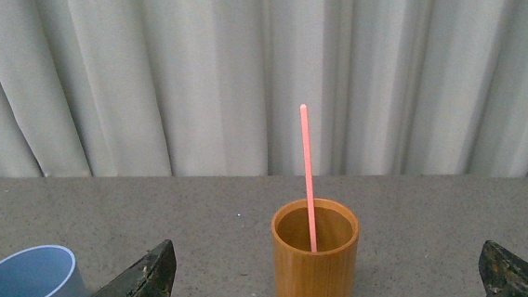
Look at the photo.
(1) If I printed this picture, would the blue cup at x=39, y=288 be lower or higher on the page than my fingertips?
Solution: Lower.
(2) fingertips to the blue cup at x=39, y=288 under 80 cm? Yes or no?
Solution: Yes.
